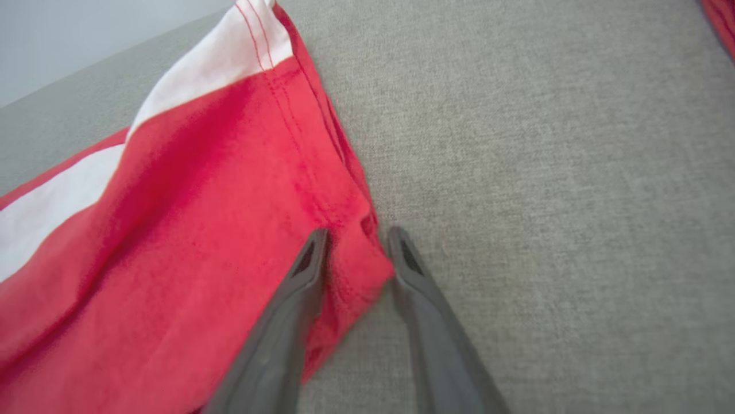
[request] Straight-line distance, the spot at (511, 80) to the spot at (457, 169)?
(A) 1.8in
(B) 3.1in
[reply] A
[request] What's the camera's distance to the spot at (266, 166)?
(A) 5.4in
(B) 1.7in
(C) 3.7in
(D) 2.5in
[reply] A
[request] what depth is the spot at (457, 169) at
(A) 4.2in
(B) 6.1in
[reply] A
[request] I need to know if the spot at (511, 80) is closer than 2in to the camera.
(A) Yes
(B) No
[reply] B
